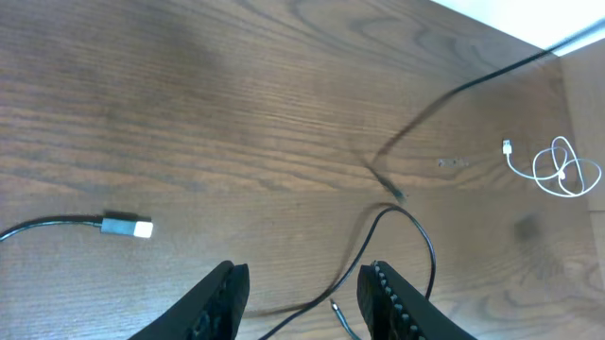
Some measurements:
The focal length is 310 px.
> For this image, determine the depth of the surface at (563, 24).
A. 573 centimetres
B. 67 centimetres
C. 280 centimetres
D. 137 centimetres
B.
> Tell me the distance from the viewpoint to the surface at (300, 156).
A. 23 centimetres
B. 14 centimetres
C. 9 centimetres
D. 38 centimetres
D.
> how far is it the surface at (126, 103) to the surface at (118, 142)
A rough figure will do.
4 centimetres
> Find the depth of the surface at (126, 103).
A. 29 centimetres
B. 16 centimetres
A.
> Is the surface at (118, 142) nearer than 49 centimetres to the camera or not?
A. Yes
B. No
A.
